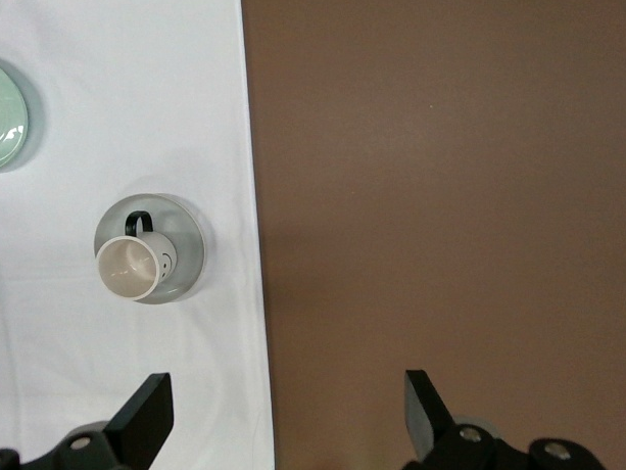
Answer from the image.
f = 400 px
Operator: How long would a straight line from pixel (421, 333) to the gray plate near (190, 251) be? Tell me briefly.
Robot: It comes to 408 mm.
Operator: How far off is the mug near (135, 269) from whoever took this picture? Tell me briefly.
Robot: Its depth is about 663 mm.
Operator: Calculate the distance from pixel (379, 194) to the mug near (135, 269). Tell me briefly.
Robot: That's roughly 423 mm.
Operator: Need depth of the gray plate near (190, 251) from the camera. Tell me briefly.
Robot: I'd estimate 653 mm.
